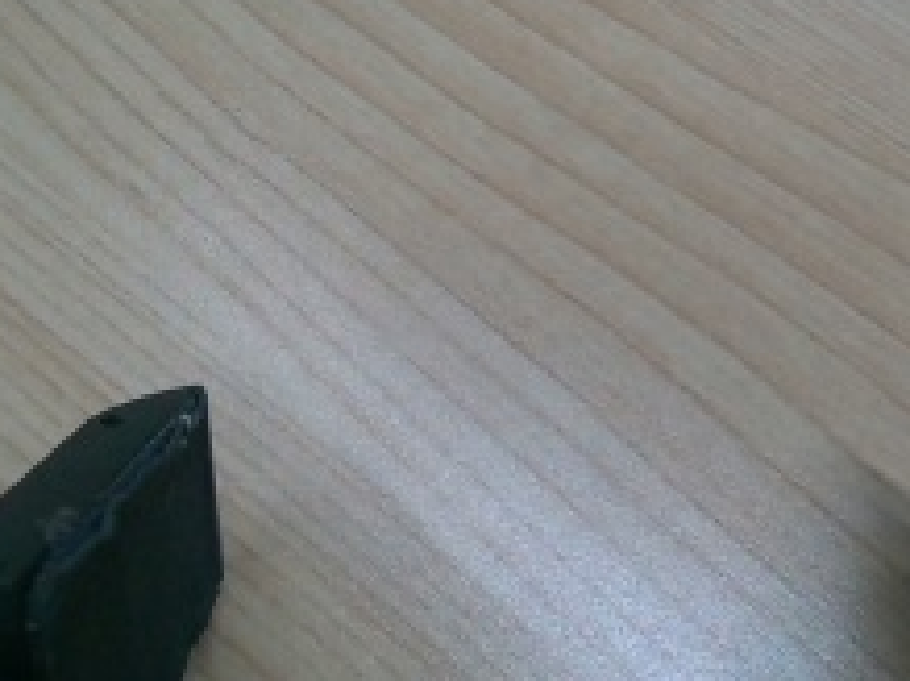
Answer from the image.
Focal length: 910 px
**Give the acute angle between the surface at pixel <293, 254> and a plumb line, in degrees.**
90°.

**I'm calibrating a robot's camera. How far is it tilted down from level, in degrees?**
59°.

